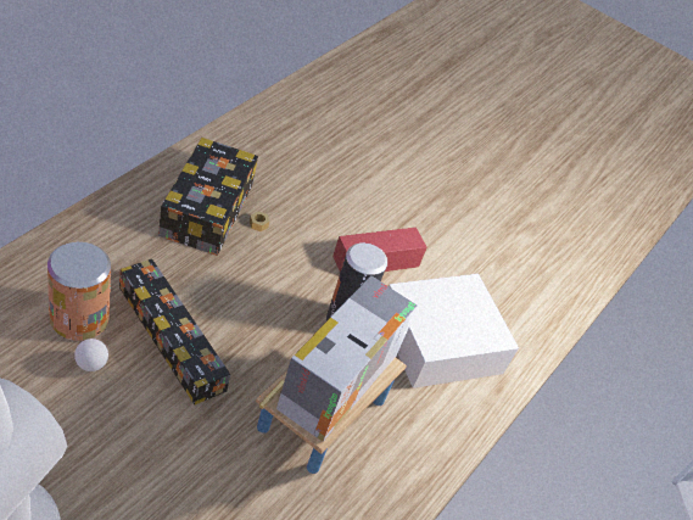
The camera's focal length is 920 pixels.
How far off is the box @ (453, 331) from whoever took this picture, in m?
Roughly 1.20 metres
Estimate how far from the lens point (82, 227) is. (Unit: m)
Roughly 1.26 metres
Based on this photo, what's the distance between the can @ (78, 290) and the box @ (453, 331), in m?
Roughly 0.48 metres
